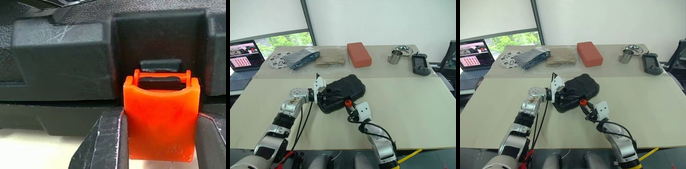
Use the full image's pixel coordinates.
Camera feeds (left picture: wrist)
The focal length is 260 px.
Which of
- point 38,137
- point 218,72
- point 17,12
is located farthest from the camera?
point 38,137

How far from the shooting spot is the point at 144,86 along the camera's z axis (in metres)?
0.098

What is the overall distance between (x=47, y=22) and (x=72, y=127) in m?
0.050

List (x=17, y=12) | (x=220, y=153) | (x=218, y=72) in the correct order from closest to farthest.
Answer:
1. (x=220, y=153)
2. (x=218, y=72)
3. (x=17, y=12)

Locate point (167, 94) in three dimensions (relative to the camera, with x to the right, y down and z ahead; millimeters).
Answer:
(19, 3, 91)

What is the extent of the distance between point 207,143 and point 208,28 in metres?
0.038

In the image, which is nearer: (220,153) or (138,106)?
(220,153)

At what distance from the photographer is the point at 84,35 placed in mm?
93

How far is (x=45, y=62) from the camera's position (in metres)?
0.101

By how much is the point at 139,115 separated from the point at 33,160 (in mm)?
69

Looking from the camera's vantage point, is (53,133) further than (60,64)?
Yes

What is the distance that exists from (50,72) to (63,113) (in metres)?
0.024

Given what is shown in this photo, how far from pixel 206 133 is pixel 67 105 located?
2.39 inches

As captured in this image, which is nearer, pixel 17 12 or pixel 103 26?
pixel 103 26

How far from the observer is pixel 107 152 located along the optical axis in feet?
0.216

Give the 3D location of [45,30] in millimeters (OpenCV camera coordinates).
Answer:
(-24, -20, 99)

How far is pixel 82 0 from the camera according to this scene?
10.2 centimetres

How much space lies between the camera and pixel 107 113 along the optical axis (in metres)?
0.094

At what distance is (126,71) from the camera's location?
10.5 centimetres

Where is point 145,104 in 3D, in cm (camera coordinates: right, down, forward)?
(1.2, 0.7, 9.3)

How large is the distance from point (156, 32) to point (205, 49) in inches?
0.75

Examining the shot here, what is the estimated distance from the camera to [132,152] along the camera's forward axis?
106 mm

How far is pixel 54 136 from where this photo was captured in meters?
0.145
